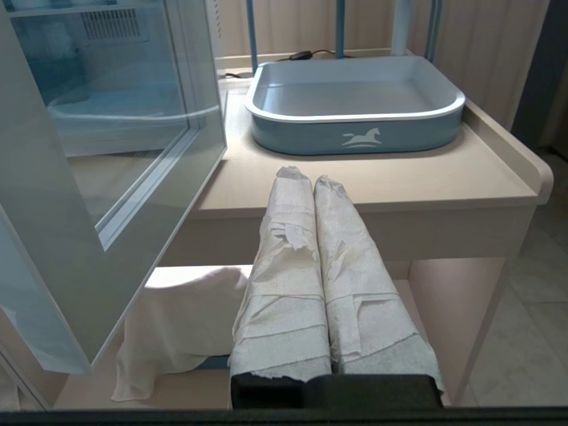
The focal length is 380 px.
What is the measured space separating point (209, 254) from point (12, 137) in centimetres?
34.4

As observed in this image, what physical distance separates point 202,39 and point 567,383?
1455 millimetres

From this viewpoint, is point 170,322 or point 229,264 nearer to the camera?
point 229,264

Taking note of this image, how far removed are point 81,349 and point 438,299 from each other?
722mm

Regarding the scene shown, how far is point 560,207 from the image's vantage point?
6.068ft

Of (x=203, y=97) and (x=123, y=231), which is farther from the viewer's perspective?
(x=203, y=97)

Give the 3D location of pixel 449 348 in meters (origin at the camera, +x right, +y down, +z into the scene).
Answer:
(0.322, 0.265, 0.752)

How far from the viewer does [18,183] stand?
8.08 inches

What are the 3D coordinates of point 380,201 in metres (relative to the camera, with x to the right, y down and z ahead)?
(0.118, -0.014, 0.474)

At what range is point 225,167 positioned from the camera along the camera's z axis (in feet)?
1.85

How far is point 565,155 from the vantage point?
7.433 ft

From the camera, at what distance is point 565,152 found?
2.27 metres

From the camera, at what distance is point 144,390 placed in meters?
0.79

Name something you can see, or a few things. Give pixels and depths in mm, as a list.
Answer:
- open door [17, 207]: 206 mm
- blue-grey tray [354, 133]: 558 mm

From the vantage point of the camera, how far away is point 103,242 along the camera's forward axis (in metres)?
0.29

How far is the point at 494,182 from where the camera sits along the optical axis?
49.6cm

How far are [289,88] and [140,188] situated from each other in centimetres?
54.5

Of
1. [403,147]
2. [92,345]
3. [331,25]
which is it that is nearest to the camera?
[92,345]
